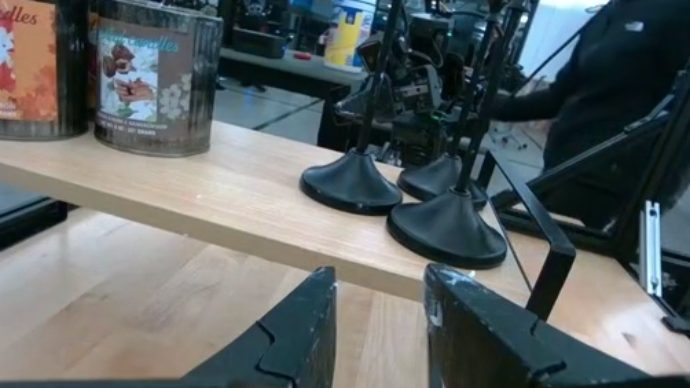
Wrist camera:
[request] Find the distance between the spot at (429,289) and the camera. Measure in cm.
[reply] approximately 10 cm
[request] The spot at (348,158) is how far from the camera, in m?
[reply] approximately 0.28 m
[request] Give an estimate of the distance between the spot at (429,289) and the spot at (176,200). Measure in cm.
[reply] approximately 16 cm
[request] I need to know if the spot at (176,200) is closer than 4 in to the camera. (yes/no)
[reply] no
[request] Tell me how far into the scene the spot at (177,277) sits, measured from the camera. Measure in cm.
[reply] approximately 41 cm
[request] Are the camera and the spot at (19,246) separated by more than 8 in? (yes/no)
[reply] yes
